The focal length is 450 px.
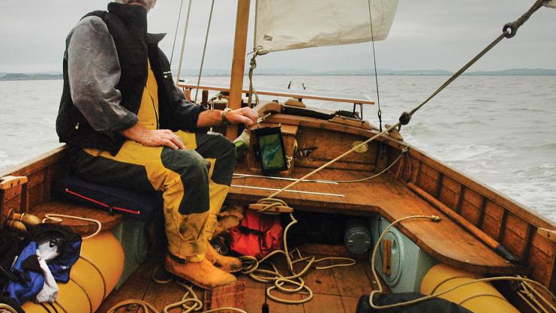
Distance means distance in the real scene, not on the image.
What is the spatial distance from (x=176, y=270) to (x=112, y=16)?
1340 mm

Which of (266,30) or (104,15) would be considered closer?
(104,15)

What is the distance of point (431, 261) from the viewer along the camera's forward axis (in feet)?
7.62

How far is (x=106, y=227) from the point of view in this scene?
6.83 ft

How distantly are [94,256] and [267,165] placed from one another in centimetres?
186

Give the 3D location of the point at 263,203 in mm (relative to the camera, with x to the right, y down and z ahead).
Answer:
(-94, 299, 2880)

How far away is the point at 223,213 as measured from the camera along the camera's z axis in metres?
2.83

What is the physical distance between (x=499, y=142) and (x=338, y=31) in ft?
33.9

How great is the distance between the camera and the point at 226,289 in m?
2.14

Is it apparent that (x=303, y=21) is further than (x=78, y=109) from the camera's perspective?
Yes

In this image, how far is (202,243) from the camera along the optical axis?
219cm

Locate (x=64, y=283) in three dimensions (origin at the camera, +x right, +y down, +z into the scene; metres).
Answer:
(-0.83, 0.49, 1.70)

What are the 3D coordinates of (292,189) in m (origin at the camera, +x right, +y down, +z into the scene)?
(0.10, 0.23, 3.17)

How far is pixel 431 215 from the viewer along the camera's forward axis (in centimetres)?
269

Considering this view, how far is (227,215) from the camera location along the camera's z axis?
2.85 meters

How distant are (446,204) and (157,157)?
1.95 meters

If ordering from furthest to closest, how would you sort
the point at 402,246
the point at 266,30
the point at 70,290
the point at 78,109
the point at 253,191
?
the point at 266,30 → the point at 253,191 → the point at 402,246 → the point at 78,109 → the point at 70,290

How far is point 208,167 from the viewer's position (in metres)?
2.27

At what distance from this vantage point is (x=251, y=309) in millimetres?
2338

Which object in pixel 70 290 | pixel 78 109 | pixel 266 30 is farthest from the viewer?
pixel 266 30

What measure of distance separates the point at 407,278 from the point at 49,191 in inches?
77.5

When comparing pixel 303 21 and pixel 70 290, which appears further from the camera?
pixel 303 21

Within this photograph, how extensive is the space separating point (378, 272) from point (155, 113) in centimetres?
168
